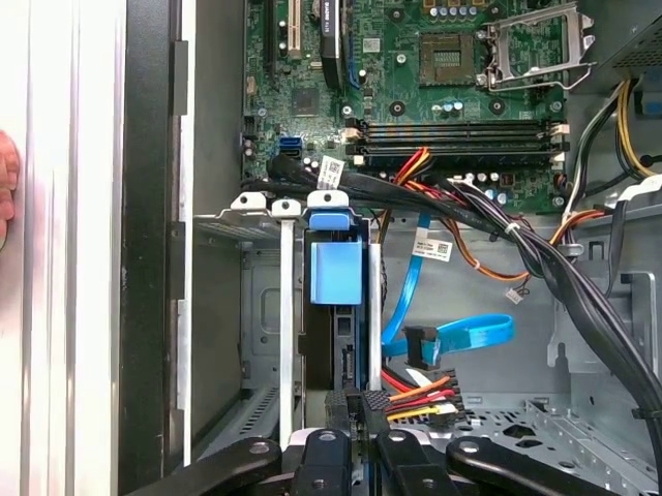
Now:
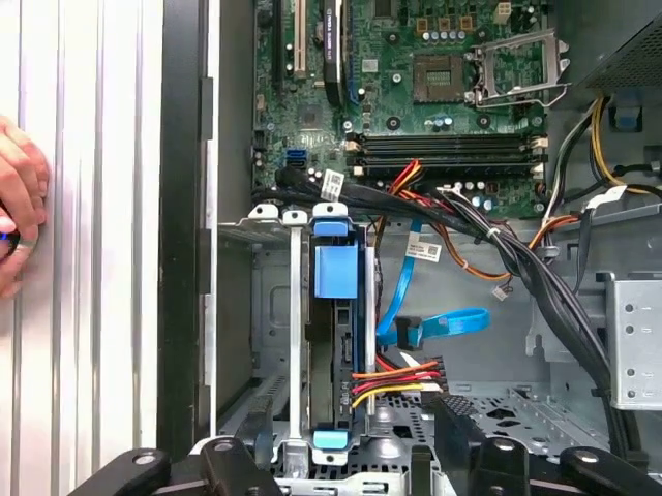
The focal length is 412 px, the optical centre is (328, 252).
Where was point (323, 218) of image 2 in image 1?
[320, 209]
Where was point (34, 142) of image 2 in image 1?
[4, 129]
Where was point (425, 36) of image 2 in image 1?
[433, 12]
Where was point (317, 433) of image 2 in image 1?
hidden
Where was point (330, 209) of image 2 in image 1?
[328, 198]
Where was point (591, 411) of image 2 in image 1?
[618, 428]
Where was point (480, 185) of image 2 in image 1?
[493, 176]
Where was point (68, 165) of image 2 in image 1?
[41, 156]
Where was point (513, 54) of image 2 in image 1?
[529, 32]
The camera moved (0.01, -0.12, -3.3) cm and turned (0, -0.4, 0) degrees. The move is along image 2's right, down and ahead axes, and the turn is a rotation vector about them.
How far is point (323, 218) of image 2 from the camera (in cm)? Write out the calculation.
Same point in image 1: (320, 209)
Lens distortion: small
Corrected for the turn = (320, 209) rotated by (0, 0.4, 0) degrees = (323, 209)
Disparity in y = 209 − 218 = -9 px, too small to triangulate
Depth by eye ≈ 20.7 cm
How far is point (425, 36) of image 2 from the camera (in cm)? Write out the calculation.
Same point in image 1: (433, 12)
Lens distortion: small
Corrected for the turn = (433, 12) rotated by (0, 0.4, 0) degrees = (436, 12)
Disparity in y = 12 − 36 = -24 px
Pixels from centre = 12 − 252 = -240 px
Depth = (focal length × move down − pixels from centre × move ahead) / disparity = (412 × (-0.12) − (-240) × (-3.3)) / (-24) = (-49.44 − 792) / (-24) = -841.44 / (-24) = 35.1 cm
